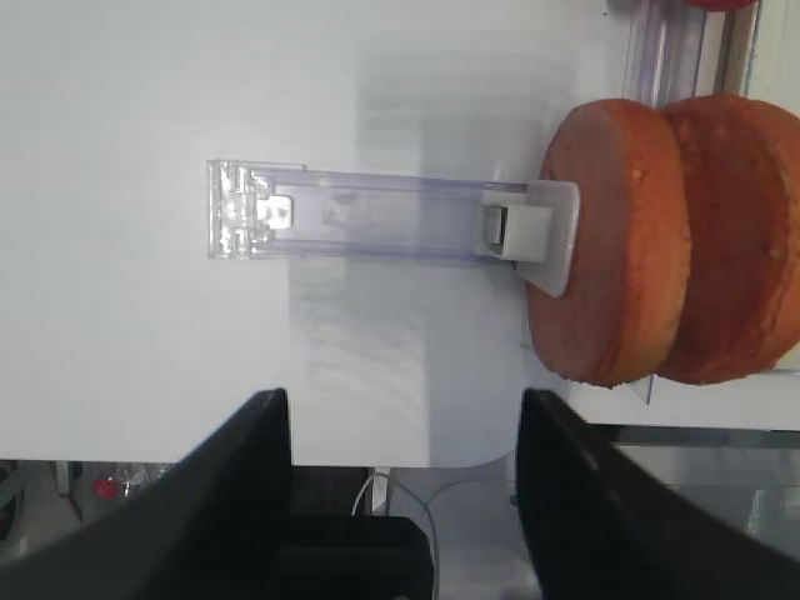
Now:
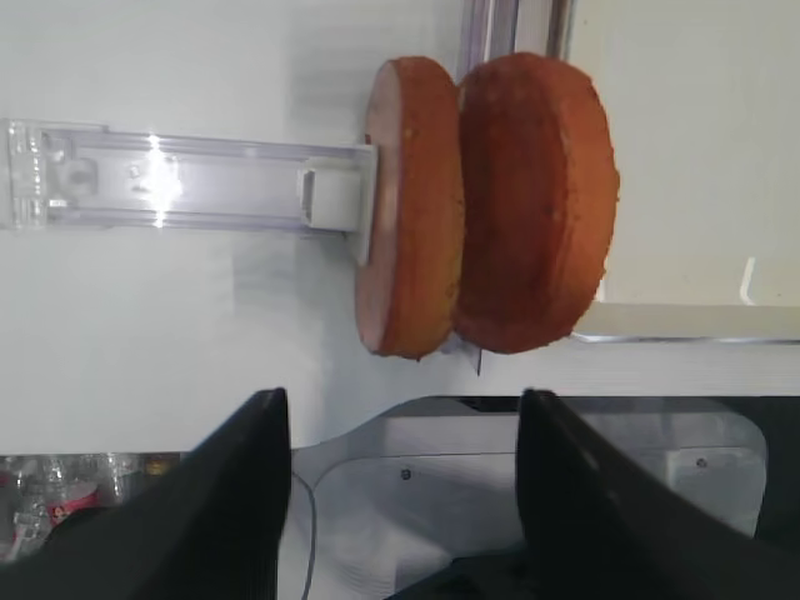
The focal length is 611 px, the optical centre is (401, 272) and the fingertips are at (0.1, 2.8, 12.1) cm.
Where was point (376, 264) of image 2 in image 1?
[581, 296]
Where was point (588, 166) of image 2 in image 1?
out of view
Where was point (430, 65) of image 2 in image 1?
[640, 107]
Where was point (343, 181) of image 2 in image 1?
[532, 216]
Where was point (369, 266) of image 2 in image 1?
[565, 298]
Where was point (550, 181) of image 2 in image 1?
[766, 219]
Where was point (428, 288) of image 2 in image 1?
[651, 319]
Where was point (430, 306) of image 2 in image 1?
[650, 337]
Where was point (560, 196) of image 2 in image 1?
[780, 233]
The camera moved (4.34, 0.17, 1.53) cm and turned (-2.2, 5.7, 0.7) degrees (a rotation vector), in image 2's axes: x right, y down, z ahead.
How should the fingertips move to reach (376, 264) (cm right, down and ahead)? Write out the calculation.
In image 1: (581, 296)
Lens distortion: small
With the camera's turn undone = (581, 296) rotated by (2.2, -5.7, -0.7) degrees = (517, 270)
Disparity in x = 517 − 376 = 141 px
Pixels from centre = 517 − 401 = 116 px
Depth = (focal length × move right − pixels from centre × move ahead) ÷ disparity = (611 × 4.34 − 116 × 1.53) ÷ 141 = (2651.74 − 177.48) ÷ 141 = 2474.26 ÷ 141 = 17.5 cm
Right of the camera = (x − centre x) × depth ÷ focal length = (376 − 401) × 17.5 ÷ 611 = -0.7 cm
Down from the camera = (y − centre y) × depth ÷ focal length = (264 − 272) × 17.5 ÷ 611 = -0.2 cm
From the fingertips = (right, down, depth) − fingertips = (-0.7, -0.2, 17.5) − (0.1, 2.8, 12.1) = (-0.8, -3.0, 5.4) cm
Between the fingers? no
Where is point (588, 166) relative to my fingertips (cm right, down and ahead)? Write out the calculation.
In image 1: out of view, so can't triangulate
Depth ≈ 15.8 cm
Right of the camera = (x − centre x) × depth ÷ focal length = (588 − 401) × 15.8 ÷ 611 = 4.8 cm
Down from the camera = (y − centre y) × depth ÷ focal length = (166 − 272) × 15.8 ÷ 611 = -2.7 cm
From the fingertips = (right, down, depth) − fingertips = (4.8, -2.7, 15.8) − (0.1, 2.8, 12.1) = (4.7, -5.5, 3.7) cm
Between the fingers? no
